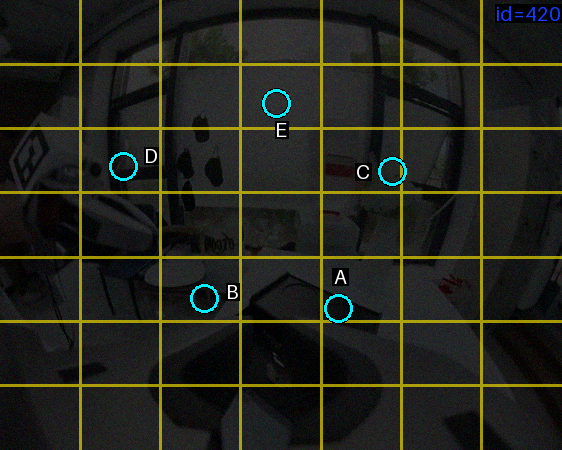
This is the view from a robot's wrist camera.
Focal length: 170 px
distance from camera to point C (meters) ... 1.40
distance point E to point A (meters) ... 1.48
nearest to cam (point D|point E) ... point E
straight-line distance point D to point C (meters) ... 2.85
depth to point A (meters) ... 0.33
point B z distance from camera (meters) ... 1.37
